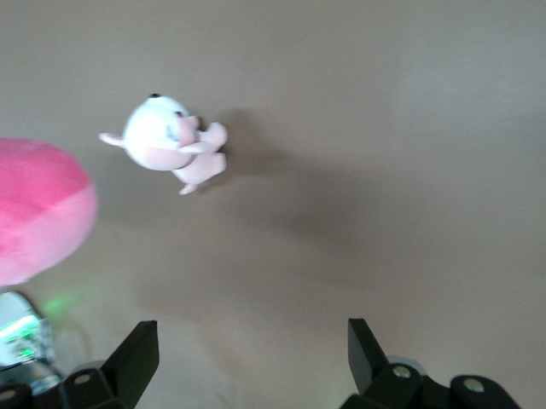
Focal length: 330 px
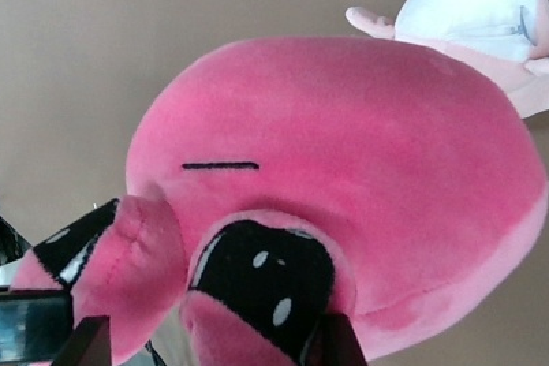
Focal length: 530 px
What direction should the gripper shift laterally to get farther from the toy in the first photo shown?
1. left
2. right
2.
